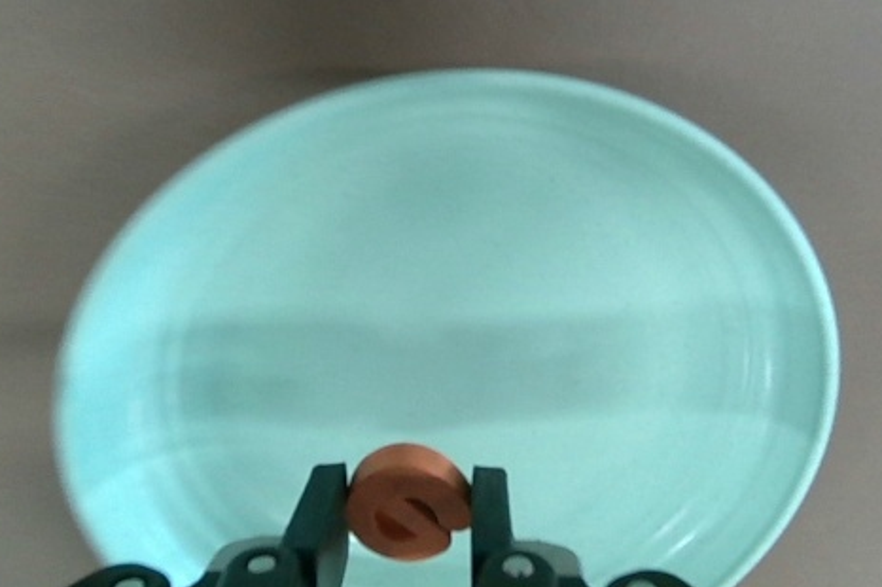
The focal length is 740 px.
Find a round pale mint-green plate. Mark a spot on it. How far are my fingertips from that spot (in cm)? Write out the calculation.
Where the fingertips would meet: pixel (412, 510), depth ≈ 16.4 cm
Round pale mint-green plate: pixel (513, 269), depth ≈ 19.1 cm
Ahead = object depth − fingertip depth = 19.1 − 16.4 = 2.7 cm
Right of the fingertips ≈ 2.5 cm
Down from the fingertips ≈ -5.3 cm
Distance = √(ahead² + right² + down²) = √(2.7² + 2.5² + (-5.3)²) = 6.5 cm
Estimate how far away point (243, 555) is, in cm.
12.0
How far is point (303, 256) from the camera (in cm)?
18.3
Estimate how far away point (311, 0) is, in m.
0.17
